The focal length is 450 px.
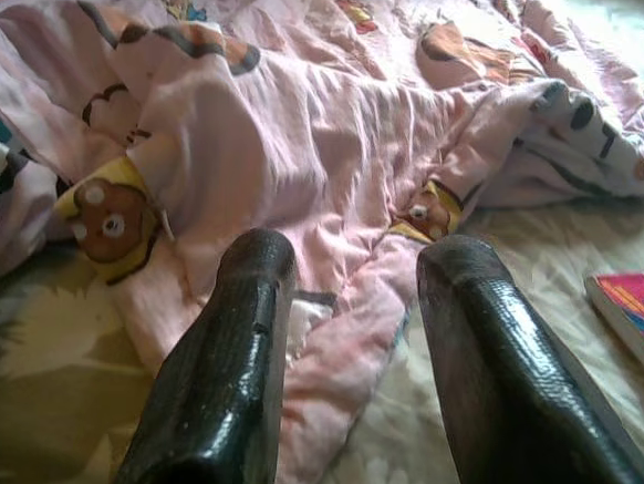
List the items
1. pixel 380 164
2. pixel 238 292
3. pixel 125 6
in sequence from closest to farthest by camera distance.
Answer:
1. pixel 238 292
2. pixel 380 164
3. pixel 125 6

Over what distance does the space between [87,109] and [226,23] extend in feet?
0.94

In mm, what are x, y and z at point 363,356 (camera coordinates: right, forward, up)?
(23, 248, -63)

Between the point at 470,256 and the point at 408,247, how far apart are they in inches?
8.78

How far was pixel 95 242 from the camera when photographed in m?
0.25

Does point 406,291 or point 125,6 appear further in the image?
point 125,6

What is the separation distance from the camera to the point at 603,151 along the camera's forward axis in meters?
0.37

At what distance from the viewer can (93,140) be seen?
0.28 m

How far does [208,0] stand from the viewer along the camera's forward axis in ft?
1.85

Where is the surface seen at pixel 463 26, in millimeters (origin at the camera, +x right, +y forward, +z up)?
(219, 679, 337)

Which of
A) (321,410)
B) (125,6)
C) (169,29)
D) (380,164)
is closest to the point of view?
(321,410)

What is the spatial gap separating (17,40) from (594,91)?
2.045 feet

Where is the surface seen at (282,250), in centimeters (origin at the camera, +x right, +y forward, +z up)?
(-0.9, 9.7, -0.2)

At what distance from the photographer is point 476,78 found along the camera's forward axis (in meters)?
0.50

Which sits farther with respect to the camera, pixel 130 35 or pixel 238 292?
pixel 130 35

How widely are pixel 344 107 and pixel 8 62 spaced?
0.722ft

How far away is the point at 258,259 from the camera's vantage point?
8.9 centimetres

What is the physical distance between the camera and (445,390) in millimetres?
85

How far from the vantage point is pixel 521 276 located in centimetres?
33.0

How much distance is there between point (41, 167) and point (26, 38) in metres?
0.12

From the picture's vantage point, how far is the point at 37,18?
12.02 inches

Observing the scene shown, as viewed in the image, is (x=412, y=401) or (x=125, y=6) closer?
(x=412, y=401)

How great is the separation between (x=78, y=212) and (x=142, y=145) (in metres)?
0.05
